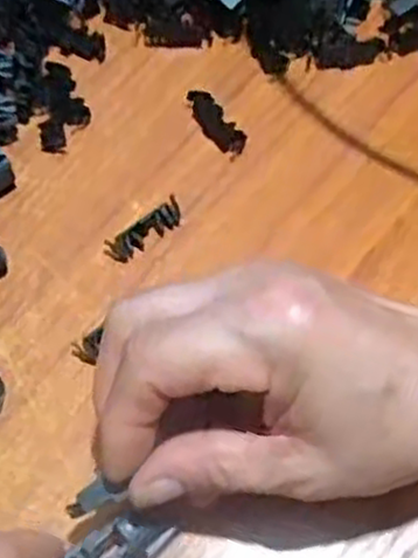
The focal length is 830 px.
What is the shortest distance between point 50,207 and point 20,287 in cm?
4.1

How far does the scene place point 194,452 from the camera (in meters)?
0.260

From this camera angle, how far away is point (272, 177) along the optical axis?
0.373m

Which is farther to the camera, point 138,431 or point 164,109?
point 164,109

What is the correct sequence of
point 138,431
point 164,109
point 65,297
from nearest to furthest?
point 138,431 → point 65,297 → point 164,109

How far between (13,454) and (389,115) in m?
0.222

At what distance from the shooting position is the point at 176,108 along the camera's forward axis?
39.2cm

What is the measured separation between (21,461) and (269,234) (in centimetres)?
14.0

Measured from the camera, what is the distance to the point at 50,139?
15.00 inches

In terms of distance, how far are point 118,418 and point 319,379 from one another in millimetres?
63

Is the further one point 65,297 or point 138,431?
point 65,297

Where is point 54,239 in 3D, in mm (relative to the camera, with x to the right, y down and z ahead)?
(-66, -16, 359)

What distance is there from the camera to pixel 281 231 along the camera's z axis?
0.362 m

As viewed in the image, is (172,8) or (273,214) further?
(172,8)

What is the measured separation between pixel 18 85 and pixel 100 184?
0.195ft

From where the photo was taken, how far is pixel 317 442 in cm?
24.4

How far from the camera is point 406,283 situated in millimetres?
351

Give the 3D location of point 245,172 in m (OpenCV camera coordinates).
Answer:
(0.016, -0.045, 0.374)

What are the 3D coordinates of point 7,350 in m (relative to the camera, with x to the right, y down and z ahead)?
(-0.082, 0.029, 0.335)

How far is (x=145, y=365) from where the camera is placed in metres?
0.240

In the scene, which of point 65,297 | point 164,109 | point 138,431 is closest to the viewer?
point 138,431

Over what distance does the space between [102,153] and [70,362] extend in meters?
0.101

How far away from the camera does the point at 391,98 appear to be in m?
0.394
